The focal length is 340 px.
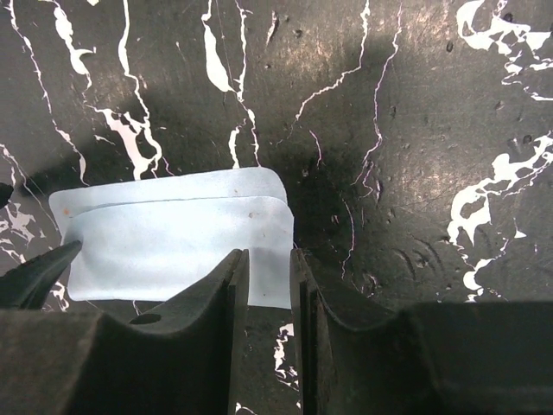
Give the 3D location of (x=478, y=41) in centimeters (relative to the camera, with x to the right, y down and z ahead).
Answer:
(7.3, -6.1, 12.1)

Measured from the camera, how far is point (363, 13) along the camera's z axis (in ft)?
0.414

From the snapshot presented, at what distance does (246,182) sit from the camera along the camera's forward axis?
0.162 meters

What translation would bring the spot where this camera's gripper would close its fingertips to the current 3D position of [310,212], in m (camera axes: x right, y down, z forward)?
(0.024, -0.016, 0.011)

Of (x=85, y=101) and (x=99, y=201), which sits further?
(x=99, y=201)

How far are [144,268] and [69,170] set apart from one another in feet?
0.221

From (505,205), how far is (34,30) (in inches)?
8.86

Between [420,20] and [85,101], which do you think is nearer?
[420,20]

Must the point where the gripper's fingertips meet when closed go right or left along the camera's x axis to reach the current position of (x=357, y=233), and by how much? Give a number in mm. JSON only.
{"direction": "right", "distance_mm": 46}

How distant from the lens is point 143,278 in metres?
0.200

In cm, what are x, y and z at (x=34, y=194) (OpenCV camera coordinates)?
(-14.1, -0.9, 19.6)

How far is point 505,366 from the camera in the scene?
1.18 inches

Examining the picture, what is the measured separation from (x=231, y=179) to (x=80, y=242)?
10.7 cm

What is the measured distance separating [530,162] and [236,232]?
0.131m

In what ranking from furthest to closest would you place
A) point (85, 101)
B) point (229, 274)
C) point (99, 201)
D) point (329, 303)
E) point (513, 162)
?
point (99, 201)
point (85, 101)
point (513, 162)
point (229, 274)
point (329, 303)

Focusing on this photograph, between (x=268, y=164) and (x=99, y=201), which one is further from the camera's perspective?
(x=99, y=201)

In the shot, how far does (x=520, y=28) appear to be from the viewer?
11.7cm

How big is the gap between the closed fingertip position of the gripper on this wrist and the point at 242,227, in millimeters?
26

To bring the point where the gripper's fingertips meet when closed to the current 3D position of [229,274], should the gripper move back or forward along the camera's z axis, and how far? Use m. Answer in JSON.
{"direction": "back", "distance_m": 0.037}

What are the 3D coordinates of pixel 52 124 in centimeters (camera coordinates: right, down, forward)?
(-11.7, -4.5, 17.5)

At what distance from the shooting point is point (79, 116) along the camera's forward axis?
0.170 meters

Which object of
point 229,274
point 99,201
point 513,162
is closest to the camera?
point 229,274

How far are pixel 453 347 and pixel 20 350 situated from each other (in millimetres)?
40

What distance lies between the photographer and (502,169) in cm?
13.5

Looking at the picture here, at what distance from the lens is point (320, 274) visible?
0.109m

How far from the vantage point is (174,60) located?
0.487 ft
